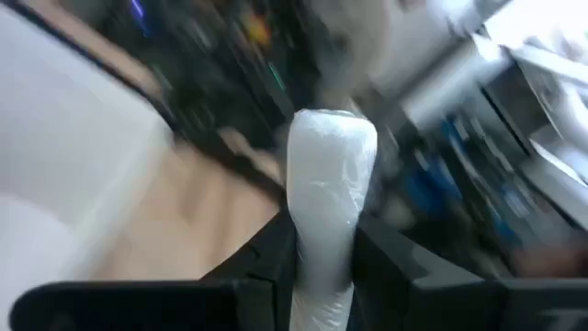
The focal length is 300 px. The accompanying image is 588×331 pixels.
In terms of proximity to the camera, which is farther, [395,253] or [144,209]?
[144,209]

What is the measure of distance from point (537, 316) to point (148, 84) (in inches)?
31.47

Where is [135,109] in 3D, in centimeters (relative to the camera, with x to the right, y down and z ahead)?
(-17.5, -6.3, 32.2)

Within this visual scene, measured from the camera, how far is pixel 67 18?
25.47 inches

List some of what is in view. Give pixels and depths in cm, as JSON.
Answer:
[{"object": "white cylinder", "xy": [327, 198], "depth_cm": 8.9}]

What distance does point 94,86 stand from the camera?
307 mm

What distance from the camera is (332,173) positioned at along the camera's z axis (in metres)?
0.088

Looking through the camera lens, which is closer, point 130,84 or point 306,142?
point 306,142

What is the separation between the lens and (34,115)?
31.5 centimetres

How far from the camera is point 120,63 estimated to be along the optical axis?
26.72 inches

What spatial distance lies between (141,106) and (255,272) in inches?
12.51

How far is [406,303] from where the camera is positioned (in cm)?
6.0

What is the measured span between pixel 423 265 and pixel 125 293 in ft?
0.184

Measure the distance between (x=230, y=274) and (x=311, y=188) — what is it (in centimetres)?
3.7

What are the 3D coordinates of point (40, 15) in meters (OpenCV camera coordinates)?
(-0.515, -0.308, 0.594)

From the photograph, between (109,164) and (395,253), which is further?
(109,164)

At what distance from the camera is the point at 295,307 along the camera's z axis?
0.101 meters

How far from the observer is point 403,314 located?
61mm
